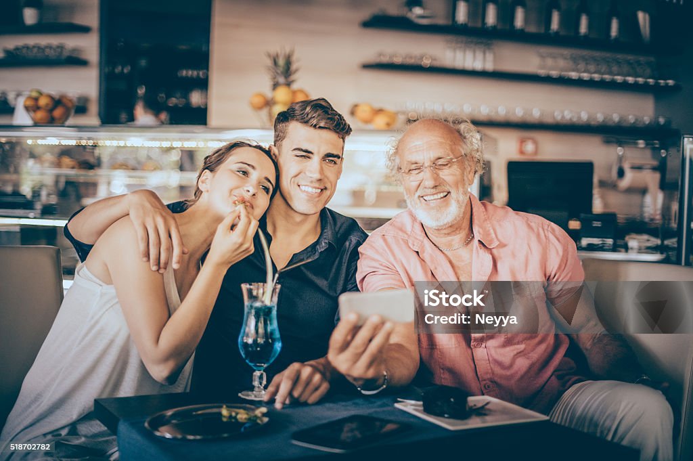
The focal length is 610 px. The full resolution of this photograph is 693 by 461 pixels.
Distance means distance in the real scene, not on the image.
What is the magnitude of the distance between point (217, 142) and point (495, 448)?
7.46 ft

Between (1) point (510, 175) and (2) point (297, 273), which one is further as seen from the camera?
(1) point (510, 175)

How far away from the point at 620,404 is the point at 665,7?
16.4 feet

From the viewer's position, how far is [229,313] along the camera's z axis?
6.43 feet

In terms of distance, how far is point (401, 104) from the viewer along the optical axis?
5078 mm

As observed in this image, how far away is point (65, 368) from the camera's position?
164 cm

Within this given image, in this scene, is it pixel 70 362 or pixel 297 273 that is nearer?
pixel 70 362

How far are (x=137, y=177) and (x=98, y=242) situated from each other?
1.62m

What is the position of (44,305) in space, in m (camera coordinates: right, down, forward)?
(-0.97, 0.24, 1.94)

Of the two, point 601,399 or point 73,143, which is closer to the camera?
point 601,399

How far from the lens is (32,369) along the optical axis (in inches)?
66.4

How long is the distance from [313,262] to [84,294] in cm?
72

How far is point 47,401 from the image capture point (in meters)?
1.61

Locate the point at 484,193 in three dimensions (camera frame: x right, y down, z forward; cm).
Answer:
(91, -24, 401)

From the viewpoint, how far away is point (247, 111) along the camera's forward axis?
16.4ft

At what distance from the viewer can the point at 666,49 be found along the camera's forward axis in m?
5.38

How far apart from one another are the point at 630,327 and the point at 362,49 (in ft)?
12.1

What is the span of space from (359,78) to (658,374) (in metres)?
3.73

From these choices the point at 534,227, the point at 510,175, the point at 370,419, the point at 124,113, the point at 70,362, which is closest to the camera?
the point at 370,419

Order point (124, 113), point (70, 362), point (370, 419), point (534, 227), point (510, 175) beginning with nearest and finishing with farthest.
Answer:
point (370, 419) → point (70, 362) → point (534, 227) → point (510, 175) → point (124, 113)

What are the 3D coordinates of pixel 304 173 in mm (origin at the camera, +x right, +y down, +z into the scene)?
(-146, -197, 2098)

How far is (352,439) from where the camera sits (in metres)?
1.04

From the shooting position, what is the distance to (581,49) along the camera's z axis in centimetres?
539
